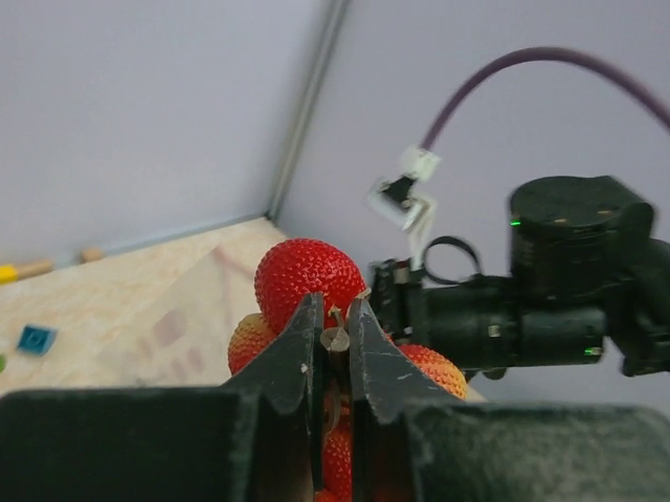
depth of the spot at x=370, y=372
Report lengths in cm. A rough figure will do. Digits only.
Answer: 8
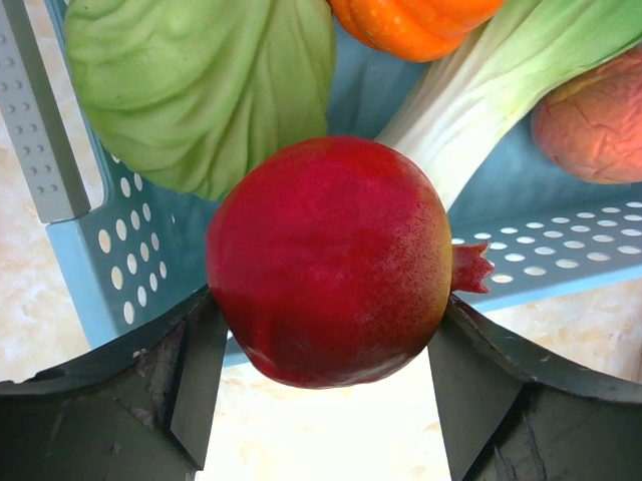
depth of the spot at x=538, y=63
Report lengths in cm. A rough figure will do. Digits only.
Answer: 17
